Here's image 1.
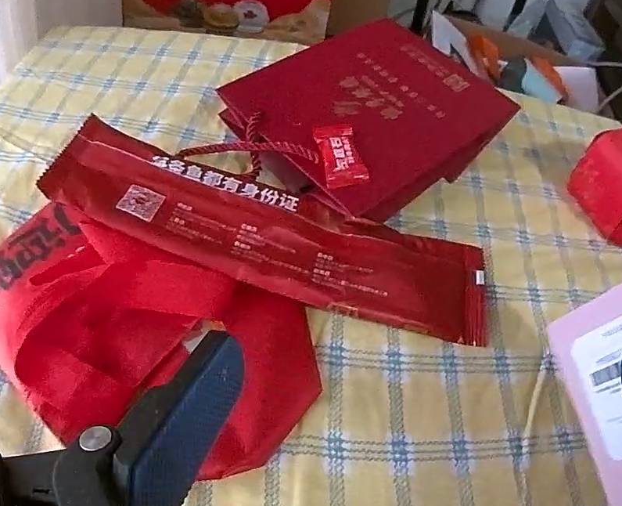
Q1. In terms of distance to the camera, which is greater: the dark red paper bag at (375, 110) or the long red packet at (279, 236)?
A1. the dark red paper bag

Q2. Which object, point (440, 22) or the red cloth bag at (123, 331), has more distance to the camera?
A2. point (440, 22)

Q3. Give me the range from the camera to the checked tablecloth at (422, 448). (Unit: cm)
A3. 21.0 centimeters

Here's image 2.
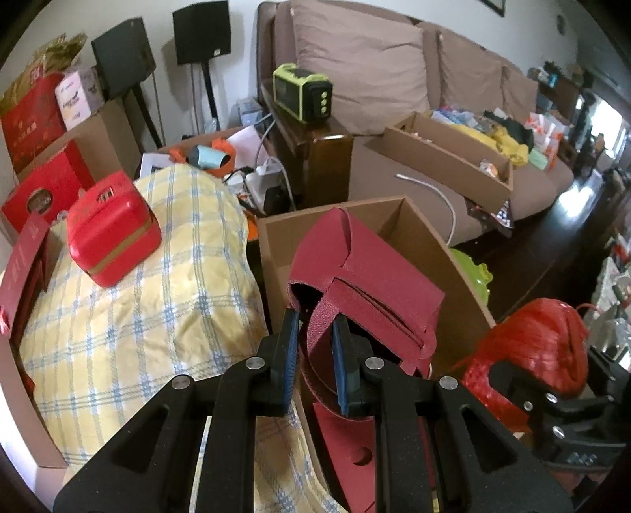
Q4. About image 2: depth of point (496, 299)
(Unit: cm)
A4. 77.5 centimeters

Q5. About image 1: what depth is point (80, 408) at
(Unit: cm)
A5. 18.2 centimeters

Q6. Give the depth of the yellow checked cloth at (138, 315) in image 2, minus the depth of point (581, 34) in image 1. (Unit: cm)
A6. -64.0 centimeters

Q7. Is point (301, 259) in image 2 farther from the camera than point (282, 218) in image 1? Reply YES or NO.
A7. NO

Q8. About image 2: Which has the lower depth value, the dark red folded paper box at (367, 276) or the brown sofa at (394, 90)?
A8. the dark red folded paper box

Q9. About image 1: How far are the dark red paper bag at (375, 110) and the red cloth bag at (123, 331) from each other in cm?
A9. 20.3 centimeters

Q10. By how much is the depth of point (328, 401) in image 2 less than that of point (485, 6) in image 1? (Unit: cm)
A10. 86.6 centimeters

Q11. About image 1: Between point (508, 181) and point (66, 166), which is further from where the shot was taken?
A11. point (508, 181)

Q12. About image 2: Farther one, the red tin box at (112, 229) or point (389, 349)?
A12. the red tin box at (112, 229)

